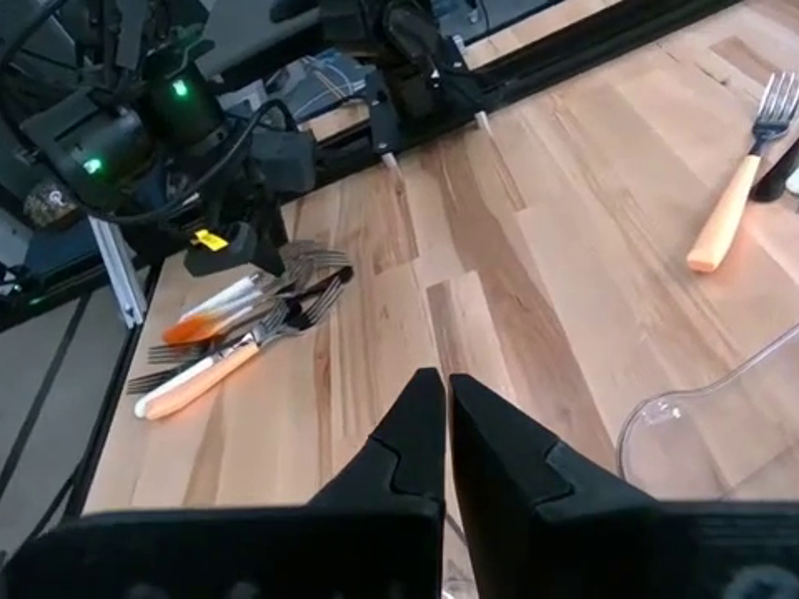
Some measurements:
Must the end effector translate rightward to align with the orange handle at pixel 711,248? Yep
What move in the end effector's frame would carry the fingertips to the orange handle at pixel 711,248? Right by 186 mm, down by 35 mm and forward by 239 mm
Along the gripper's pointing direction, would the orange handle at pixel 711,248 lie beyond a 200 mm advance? Yep
